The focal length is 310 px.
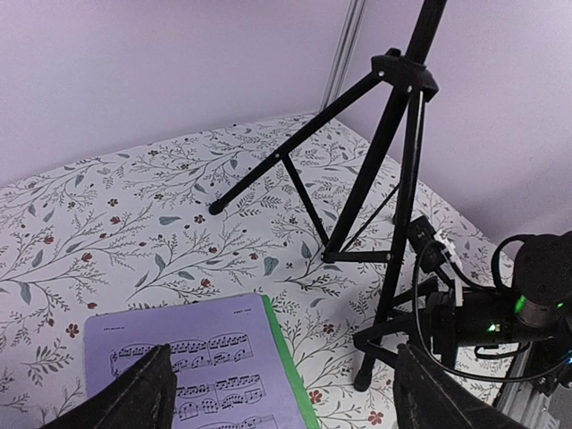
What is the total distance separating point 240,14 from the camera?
0.503 m

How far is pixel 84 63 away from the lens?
37.9cm

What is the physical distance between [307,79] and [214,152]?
1.123 feet

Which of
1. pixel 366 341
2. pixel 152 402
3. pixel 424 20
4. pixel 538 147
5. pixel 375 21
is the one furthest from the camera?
pixel 375 21

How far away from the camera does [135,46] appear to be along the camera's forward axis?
41.9cm

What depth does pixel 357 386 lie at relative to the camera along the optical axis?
11.33 inches

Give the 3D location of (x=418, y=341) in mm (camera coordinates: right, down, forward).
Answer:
(114, 111, 223)

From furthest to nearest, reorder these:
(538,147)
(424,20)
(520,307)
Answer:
(538,147)
(424,20)
(520,307)

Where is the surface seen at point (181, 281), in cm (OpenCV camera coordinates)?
(-12.4, 8.8, 35.3)

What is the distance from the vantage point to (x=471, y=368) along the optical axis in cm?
32.6

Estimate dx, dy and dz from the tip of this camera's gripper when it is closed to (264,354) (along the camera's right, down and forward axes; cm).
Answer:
(-2.1, 10.4, 21.0)

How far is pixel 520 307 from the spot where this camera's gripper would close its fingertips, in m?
0.203

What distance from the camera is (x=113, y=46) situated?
39.5 centimetres

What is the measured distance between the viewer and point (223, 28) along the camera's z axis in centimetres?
50.2

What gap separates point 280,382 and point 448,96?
63.9 cm

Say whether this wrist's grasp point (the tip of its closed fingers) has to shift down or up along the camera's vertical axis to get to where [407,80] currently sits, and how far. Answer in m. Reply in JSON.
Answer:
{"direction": "up", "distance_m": 0.156}

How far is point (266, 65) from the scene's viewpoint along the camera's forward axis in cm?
62.9

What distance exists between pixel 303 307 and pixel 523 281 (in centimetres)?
25.4

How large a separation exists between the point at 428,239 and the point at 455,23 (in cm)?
53.7

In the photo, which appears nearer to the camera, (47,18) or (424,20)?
(424,20)

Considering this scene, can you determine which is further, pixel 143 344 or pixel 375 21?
pixel 375 21

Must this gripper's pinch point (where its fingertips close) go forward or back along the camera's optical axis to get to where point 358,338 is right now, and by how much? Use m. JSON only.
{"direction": "forward", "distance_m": 0.181}

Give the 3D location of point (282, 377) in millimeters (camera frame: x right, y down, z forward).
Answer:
(-1, 177, 289)

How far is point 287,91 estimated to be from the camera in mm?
721

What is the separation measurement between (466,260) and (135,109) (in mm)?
671

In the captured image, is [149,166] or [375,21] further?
[375,21]

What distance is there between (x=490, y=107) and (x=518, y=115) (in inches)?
2.59
